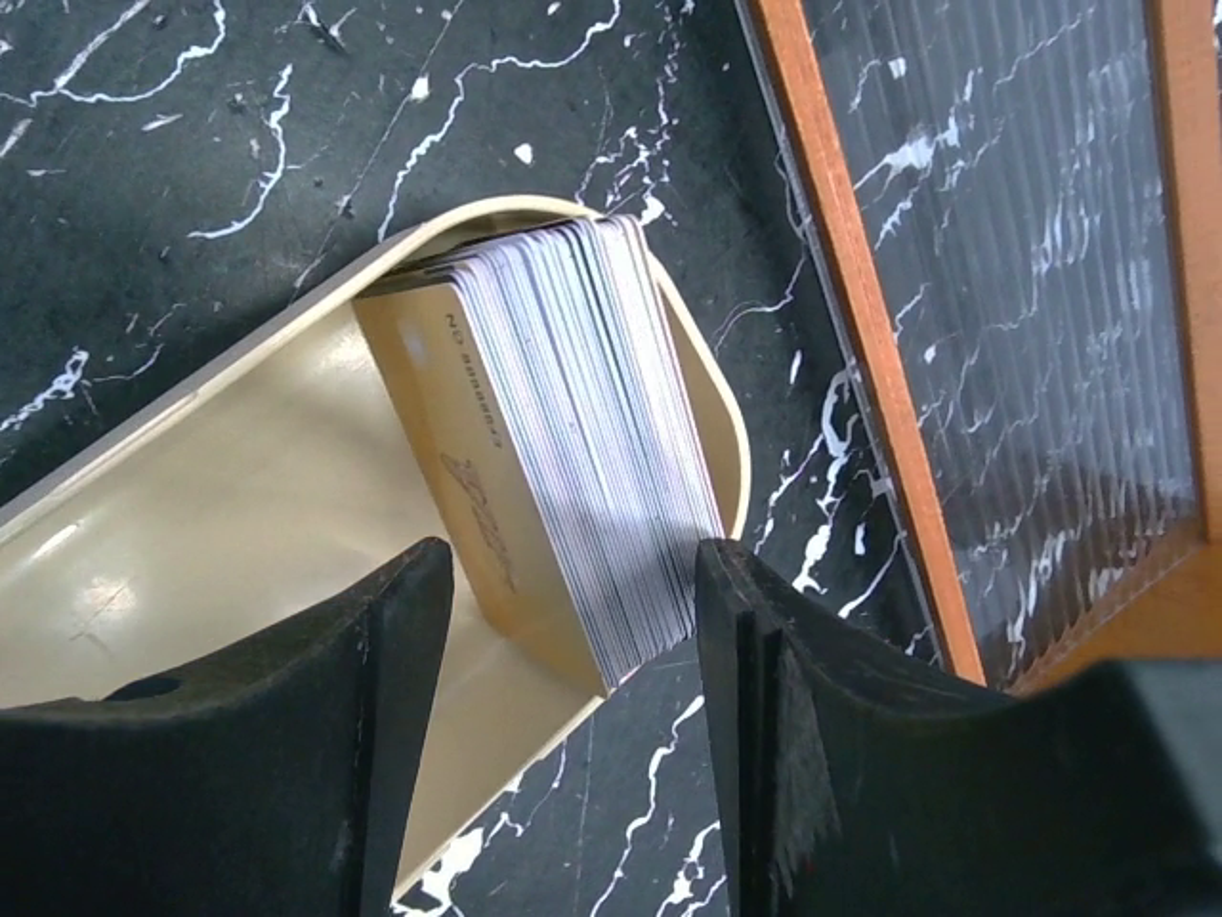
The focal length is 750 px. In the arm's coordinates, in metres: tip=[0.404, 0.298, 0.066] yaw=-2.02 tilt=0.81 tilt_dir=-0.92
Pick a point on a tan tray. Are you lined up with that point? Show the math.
Tan tray: at (264, 482)
Spot straight below the gripper: (571, 550)
Offset right in the image ≈ -0.054 m
Offset up in the image ≈ 0.010 m
Image right, in the arm's axes = (cos(yaw), sin(yaw)) = (cos(-2.02), sin(-2.02)) = (-0.434, -0.901)
Image up, in the arm's axes = (-sin(yaw), cos(yaw)) = (0.901, -0.434)
Move = offset right * image right + offset up * image up = -0.054 * (-0.434, -0.901) + 0.010 * (0.901, -0.434) = (0.032, 0.044) m
Target = tip + move = (0.404, 0.298) + (0.032, 0.044) = (0.436, 0.342) m
Length of the move = sqrt(0.032^2 + 0.044^2) = 0.054 m
Lined up (within 0.02 m)? 0.054 >= 0.02, so no
